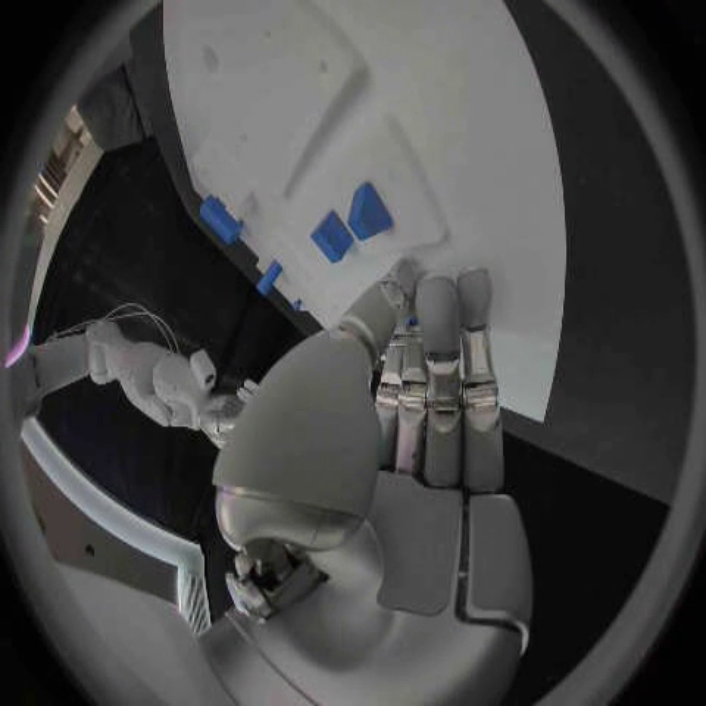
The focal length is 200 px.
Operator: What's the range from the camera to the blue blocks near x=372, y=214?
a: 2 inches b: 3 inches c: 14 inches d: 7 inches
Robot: b: 3 inches
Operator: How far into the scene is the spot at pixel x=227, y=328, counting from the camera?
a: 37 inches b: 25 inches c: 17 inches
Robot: a: 37 inches
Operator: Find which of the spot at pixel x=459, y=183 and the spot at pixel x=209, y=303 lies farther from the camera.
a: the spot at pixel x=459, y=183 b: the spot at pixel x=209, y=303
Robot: b: the spot at pixel x=209, y=303
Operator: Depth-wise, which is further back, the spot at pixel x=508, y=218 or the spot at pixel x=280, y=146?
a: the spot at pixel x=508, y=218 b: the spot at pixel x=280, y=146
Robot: b: the spot at pixel x=280, y=146
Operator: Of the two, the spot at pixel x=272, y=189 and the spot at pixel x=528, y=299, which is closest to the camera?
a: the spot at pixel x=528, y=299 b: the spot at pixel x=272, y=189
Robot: a: the spot at pixel x=528, y=299
